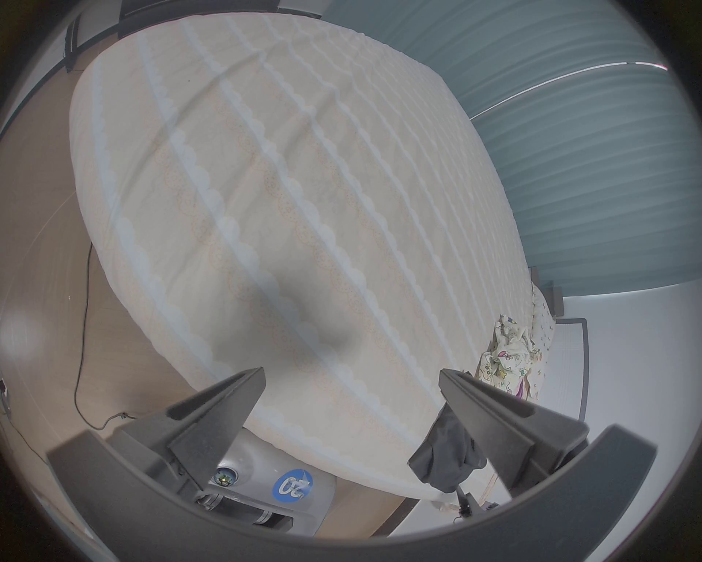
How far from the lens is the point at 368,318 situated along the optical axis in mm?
205

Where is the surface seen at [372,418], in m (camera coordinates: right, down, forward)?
(0.027, 0.162, 0.195)

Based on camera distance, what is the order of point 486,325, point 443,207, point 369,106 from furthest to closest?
point 486,325 → point 443,207 → point 369,106

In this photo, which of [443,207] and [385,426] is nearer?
[385,426]

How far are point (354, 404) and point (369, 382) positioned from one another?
0.097 ft

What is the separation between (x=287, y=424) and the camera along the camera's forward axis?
0.478 ft

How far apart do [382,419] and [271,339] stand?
17.1 centimetres

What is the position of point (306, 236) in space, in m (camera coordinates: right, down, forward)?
(-0.041, -0.042, 0.175)

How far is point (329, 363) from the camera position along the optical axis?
17.4 centimetres

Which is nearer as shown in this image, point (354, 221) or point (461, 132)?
point (354, 221)

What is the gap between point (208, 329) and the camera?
122mm

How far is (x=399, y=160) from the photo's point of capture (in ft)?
0.89

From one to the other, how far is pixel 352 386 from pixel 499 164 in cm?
166.0

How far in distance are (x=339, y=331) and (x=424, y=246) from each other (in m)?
0.19

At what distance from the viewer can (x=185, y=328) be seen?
0.11 meters

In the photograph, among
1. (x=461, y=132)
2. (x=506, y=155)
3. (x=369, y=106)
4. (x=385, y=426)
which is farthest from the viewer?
(x=506, y=155)

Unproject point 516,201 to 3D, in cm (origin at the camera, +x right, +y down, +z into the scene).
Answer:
(126.4, -60.4, 108.3)

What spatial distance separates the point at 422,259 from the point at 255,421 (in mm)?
282

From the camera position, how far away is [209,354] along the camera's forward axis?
12.0 cm

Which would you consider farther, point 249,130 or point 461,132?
point 461,132

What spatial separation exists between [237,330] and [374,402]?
0.17m

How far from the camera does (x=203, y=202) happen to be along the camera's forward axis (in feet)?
0.41

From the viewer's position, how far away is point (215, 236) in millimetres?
130
